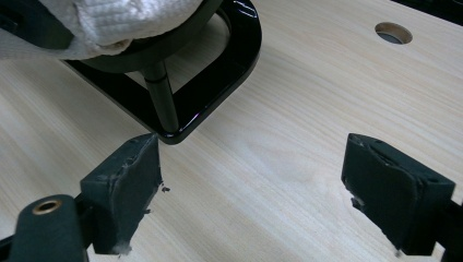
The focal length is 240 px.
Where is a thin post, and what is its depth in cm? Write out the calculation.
Pixel: (163, 104)
Edge pixels: (152, 100), (172, 95)
Apparent size = √((172 - 152)² + (100 - 95)²) = 21 px
Real size ≈ 1.5 cm
Distance from the camera = focal length · real size / apparent size = 240 · 1.5 / 21 = 17.1 cm
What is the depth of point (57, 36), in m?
0.106
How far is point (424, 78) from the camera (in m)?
0.283
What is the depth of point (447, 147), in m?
0.231
